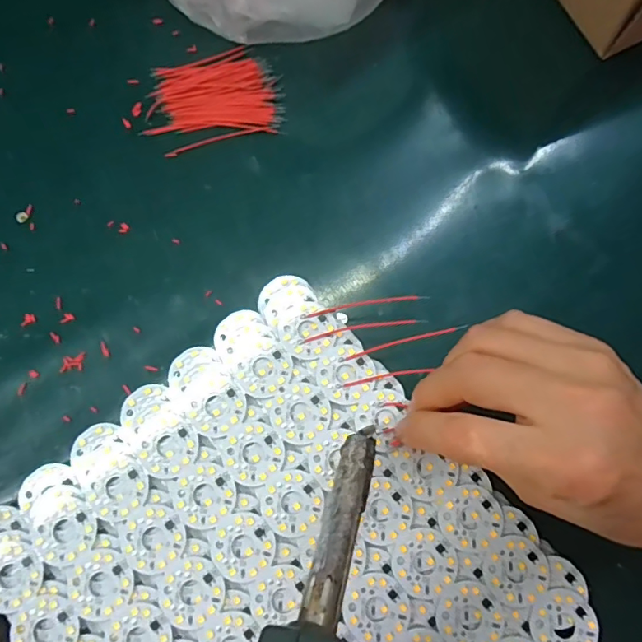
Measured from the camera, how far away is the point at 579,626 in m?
0.236

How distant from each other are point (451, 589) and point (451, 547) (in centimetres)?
1.9

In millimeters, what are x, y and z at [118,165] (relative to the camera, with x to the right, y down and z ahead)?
(-122, -94, 307)

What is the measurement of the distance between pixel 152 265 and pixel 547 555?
257 millimetres

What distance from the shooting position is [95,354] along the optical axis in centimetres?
28.0

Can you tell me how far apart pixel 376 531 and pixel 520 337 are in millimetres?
116

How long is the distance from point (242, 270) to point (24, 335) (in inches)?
4.97

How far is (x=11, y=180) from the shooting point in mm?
303

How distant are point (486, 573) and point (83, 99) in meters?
0.352

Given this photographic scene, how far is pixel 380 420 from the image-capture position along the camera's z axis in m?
0.260

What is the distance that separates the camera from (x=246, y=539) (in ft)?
0.807

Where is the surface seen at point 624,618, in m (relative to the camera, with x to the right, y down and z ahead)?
(0.148, 0.145, 0.247)

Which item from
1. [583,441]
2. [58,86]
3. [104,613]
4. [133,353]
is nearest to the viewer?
[583,441]

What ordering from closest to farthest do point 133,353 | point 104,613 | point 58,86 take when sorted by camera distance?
point 104,613, point 133,353, point 58,86

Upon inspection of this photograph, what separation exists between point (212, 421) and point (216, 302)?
0.068m

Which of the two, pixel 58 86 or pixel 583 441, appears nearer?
pixel 583 441

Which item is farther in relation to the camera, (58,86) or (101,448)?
(58,86)

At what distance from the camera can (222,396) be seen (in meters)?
0.263

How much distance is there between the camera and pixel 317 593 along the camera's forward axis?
171 mm

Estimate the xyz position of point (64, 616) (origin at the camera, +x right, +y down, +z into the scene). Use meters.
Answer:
(-0.120, 0.138, 0.238)

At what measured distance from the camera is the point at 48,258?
293 mm

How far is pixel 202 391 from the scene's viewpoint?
0.264 m

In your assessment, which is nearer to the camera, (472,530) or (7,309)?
(472,530)
